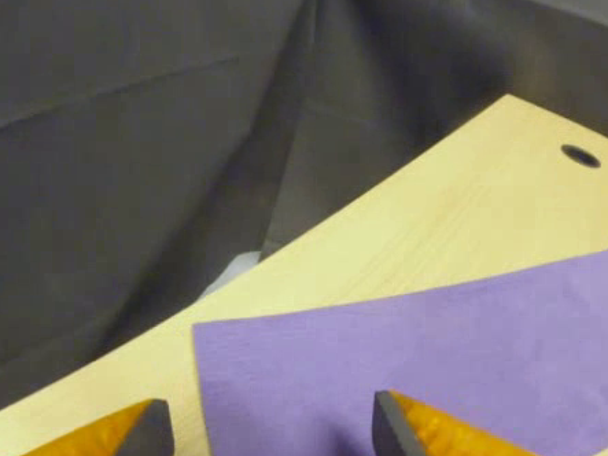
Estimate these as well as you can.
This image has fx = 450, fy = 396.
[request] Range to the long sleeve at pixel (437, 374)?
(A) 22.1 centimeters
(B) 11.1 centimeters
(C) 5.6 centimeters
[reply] (A)
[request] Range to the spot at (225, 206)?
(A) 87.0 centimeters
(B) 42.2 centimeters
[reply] (A)
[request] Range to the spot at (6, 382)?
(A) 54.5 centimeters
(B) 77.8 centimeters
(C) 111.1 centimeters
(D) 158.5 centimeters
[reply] (A)
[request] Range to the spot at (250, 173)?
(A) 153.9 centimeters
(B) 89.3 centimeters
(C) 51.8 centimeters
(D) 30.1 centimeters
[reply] (B)
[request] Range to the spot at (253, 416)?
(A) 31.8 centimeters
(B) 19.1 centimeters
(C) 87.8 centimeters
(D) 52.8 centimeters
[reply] (B)
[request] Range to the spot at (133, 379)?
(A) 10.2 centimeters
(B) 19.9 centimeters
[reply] (B)
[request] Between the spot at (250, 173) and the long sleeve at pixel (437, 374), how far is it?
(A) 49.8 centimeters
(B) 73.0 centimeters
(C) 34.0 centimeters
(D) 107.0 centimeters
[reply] (B)
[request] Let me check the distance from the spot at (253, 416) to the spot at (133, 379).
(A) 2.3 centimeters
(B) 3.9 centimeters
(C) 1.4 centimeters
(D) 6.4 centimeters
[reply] (D)
